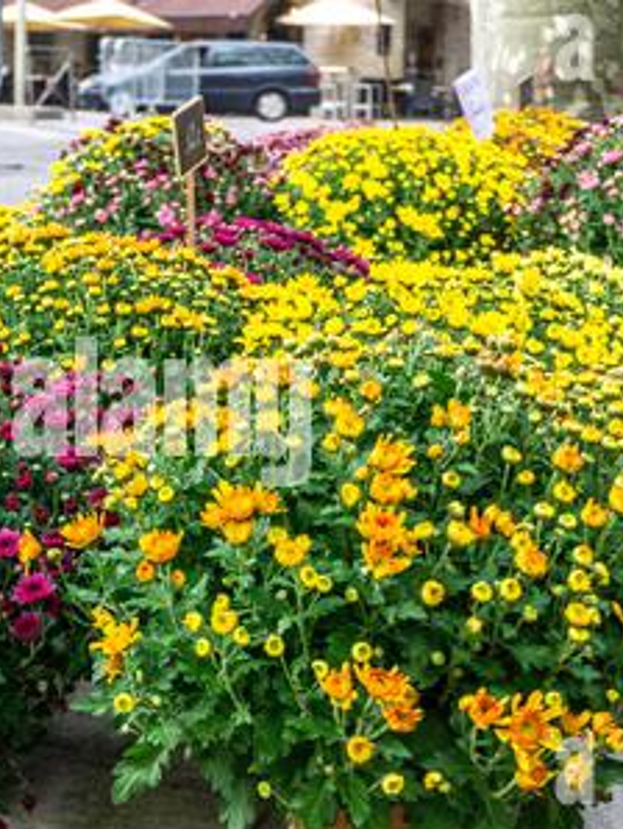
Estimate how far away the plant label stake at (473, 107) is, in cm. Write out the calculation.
Edges: (466, 70), (485, 138)
True size ≈ 34.0 cm
Size in pixels = √((485 − 466)² + (138 − 70)²) = 71 px
Focal length ≈ 1580 px
Distance = focal length × true size / size in pixels = 1580 × 34.0 / 71 = 756.6 cm
